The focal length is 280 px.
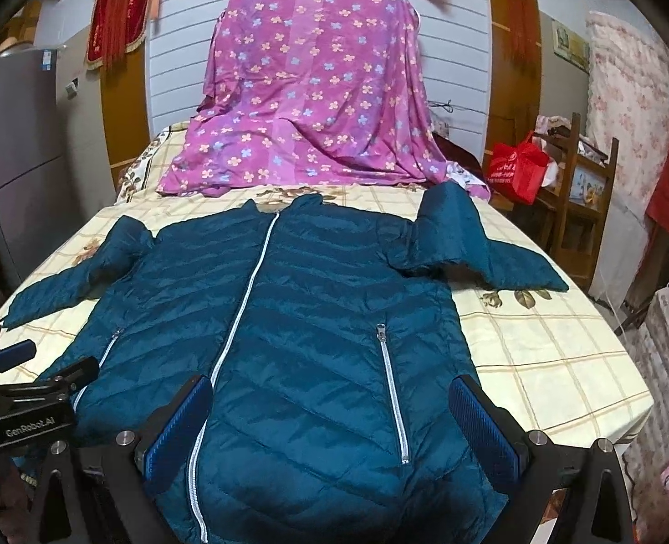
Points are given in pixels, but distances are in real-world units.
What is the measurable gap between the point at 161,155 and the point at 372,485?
131.9cm

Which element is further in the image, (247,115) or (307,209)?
(247,115)

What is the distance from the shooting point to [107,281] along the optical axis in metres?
0.38

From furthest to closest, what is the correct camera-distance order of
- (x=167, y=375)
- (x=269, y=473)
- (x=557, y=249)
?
(x=557, y=249) → (x=167, y=375) → (x=269, y=473)

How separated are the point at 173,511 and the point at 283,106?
130.1 cm

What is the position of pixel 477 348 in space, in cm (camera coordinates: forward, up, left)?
(31.7, -9.4, -18.5)

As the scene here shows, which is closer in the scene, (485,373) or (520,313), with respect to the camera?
(485,373)

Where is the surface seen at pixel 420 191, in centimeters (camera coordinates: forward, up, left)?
(90.0, 27.6, -29.2)

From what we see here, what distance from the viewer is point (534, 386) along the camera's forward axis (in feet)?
0.86

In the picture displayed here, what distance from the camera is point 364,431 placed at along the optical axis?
212 mm

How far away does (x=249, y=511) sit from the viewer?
150 millimetres

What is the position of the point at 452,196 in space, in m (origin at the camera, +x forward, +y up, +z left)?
(0.448, 0.135, -0.206)

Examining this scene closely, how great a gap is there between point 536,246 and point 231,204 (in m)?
0.85

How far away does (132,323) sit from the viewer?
313 mm

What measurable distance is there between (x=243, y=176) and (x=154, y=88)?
0.90 m

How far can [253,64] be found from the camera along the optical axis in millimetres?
937

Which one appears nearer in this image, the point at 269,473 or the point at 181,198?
the point at 269,473

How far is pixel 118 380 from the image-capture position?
225mm

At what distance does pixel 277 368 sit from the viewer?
0.856ft

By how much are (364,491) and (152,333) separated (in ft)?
0.97

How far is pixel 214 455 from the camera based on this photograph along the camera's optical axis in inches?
7.06

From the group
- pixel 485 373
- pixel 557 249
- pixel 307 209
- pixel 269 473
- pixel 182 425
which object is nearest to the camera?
pixel 182 425

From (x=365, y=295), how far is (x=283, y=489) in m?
0.26
